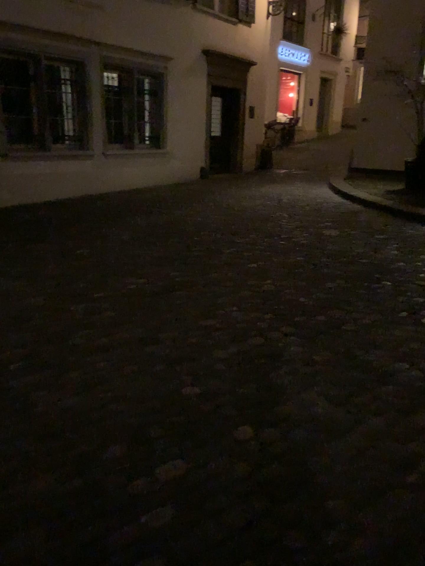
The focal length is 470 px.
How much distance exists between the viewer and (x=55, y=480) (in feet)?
5.88

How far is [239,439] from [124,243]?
330 centimetres

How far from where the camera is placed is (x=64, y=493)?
1.73 metres

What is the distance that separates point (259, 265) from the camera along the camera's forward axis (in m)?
4.34

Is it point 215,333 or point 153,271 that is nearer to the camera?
point 215,333

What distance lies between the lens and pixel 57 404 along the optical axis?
7.37 ft

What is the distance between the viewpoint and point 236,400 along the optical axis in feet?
7.55

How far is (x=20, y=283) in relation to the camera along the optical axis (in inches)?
150

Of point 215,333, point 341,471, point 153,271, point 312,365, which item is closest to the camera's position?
point 341,471

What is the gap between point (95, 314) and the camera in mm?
3240

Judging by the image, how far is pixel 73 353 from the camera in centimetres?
271

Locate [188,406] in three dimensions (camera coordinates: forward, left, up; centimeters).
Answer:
(224, 11, -62)

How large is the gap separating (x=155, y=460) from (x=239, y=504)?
0.40 meters

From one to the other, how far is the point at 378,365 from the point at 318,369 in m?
0.35

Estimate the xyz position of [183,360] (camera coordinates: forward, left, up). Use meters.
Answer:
(2.65, 0.16, -0.47)

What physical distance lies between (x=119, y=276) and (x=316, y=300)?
64.6 inches

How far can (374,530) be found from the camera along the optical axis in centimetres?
159

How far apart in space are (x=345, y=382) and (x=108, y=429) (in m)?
1.22

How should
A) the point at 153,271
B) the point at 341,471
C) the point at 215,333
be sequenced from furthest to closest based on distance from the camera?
the point at 153,271 → the point at 215,333 → the point at 341,471

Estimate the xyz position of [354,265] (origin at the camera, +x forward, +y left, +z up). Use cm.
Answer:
(437, -132, 11)

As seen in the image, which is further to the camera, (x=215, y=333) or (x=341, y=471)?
(x=215, y=333)

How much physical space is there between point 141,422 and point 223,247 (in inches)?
117
